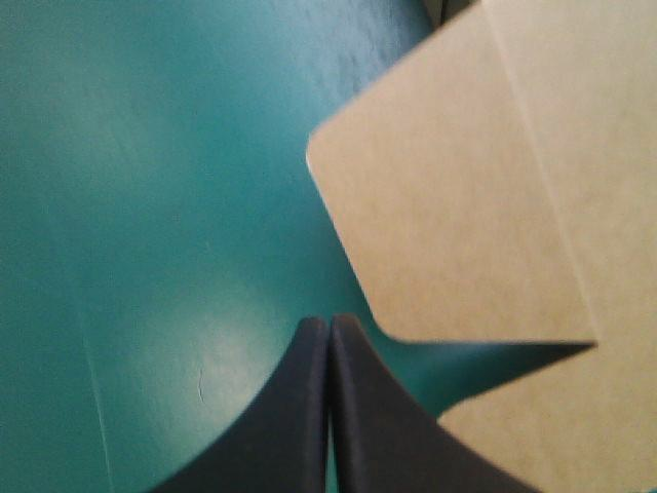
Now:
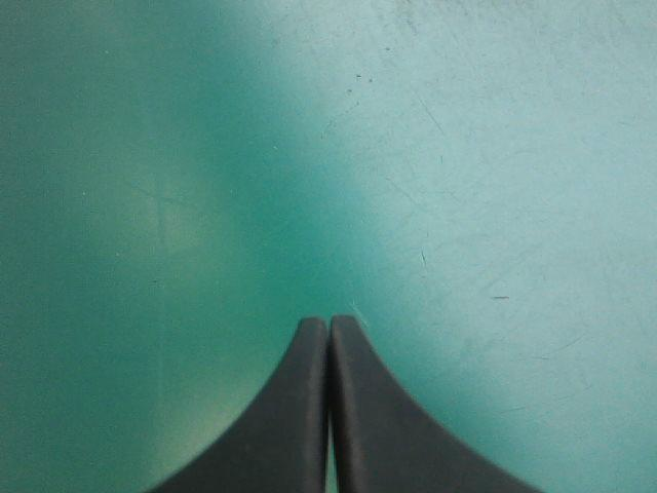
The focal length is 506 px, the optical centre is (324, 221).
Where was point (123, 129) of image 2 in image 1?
[22, 215]
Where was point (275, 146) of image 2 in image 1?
[208, 238]
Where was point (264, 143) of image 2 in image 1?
[194, 234]
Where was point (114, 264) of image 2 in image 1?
[44, 379]
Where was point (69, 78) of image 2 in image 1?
out of view
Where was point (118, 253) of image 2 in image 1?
[46, 366]
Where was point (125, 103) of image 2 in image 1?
[18, 179]
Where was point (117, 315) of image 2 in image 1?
[59, 436]
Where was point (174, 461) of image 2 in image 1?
out of view
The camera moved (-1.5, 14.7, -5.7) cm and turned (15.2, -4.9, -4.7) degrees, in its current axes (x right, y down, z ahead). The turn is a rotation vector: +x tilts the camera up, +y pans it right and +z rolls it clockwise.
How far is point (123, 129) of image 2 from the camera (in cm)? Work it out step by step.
In image 1: (22, 215)
Lens distortion: small
With the camera's turn undone = (22, 215) rotated by (-15.2, 4.9, 4.7) degrees = (67, 326)
Parallax in y = 326 − 129 = 197 px
Pixels from centre = 326 − 221 = 105 px
Depth = (focal length × move down − pixels from centre × move ahead) / parallax = (506 × 14.7 − 105 × (-5.7)) / 197 = (7438.2 − (-598.5)) / 197 = 8036.7 / 197 = 40.8 cm
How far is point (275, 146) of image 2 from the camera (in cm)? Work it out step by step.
In image 1: (208, 238)
Lens distortion: small
With the camera's turn undone = (208, 238) rotated by (-15.2, 4.9, 4.7) degrees = (242, 367)
Parallax in y = 367 − 146 = 221 px
Pixels from centre = 367 − 221 = 146 px
Depth = (focal length × move down − pixels from centre × move ahead) / parallax = (506 × 14.7 − 146 × (-5.7)) / 221 = (7438.2 − (-832.2)) / 221 = 8270.4 / 221 = 37.4 cm
